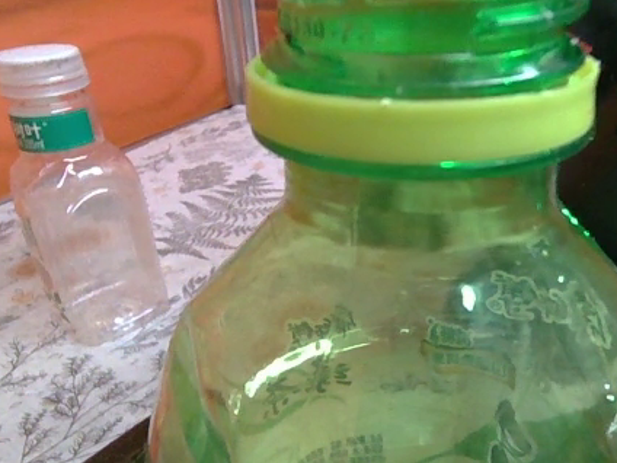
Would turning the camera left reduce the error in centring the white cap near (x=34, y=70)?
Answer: yes
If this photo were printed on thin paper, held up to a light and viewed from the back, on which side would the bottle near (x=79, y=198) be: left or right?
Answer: right
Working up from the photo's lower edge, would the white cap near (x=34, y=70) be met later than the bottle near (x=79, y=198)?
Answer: yes
